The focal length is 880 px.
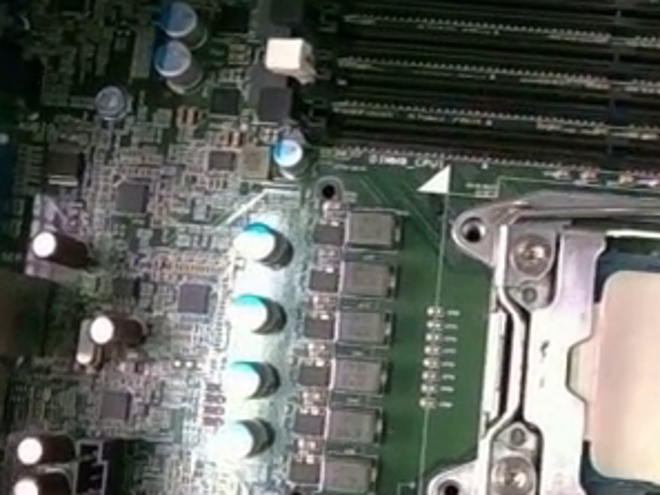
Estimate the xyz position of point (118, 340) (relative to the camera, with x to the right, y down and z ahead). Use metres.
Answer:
(-0.042, 0.019, 0.188)

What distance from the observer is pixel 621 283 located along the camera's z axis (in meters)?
0.174

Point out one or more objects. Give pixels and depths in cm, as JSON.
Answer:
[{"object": "cpu cover", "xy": [525, 356], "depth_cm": 17.8}]

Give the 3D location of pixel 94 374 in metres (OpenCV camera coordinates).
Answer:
(-0.050, 0.027, 0.198)

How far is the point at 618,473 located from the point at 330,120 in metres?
0.094

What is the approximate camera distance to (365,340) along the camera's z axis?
0.182 m

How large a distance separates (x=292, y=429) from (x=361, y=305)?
0.030 metres

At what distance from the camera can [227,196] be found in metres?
0.198

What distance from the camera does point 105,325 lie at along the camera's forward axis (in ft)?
0.612

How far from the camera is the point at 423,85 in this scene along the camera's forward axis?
0.626 feet

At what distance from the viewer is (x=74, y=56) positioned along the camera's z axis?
20.9cm

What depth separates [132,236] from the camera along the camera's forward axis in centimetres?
20.1

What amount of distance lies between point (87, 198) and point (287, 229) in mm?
45

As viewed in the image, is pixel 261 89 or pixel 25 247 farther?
pixel 25 247

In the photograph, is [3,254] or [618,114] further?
[3,254]

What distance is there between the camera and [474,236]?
0.623 ft

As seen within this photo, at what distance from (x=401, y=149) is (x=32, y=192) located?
8.1 centimetres
